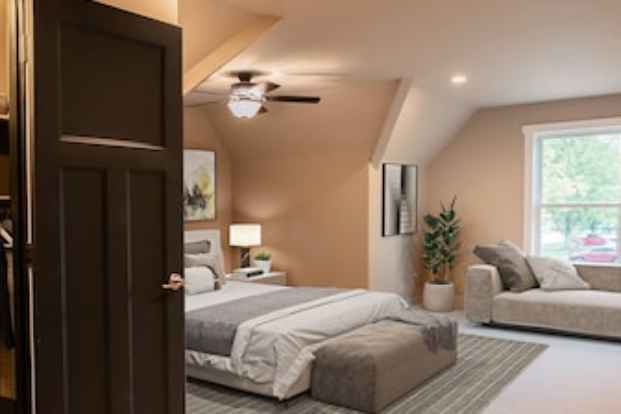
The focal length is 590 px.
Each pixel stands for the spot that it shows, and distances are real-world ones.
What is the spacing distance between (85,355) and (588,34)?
405cm

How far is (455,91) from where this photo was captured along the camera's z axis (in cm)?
654

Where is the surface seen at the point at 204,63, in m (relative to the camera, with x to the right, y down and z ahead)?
(-0.76, -1.00, 4.05)

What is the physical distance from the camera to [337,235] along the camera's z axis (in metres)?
7.14

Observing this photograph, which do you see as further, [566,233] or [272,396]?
[566,233]

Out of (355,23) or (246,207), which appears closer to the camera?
(355,23)

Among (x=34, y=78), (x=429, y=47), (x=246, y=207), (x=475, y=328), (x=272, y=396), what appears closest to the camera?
(x=34, y=78)

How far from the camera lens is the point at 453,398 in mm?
4096

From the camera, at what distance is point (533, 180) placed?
739cm

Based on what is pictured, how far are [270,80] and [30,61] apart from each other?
374 cm

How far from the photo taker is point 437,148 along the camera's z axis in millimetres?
7832

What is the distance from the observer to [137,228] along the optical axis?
2510mm

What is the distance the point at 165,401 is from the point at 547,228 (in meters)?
5.92

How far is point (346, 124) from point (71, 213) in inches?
186

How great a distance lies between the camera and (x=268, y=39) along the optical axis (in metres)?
4.25

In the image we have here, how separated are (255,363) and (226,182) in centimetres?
420

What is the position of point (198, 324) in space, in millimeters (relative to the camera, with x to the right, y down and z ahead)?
(-811, 840, 4101)

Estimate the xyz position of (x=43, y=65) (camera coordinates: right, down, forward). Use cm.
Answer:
(-101, -54, 211)

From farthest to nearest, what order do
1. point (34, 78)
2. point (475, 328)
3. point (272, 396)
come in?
point (475, 328)
point (272, 396)
point (34, 78)

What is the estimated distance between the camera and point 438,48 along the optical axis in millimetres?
4767

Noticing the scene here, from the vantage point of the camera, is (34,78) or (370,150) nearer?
(34,78)

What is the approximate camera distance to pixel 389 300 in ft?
16.9

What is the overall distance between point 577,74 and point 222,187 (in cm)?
413
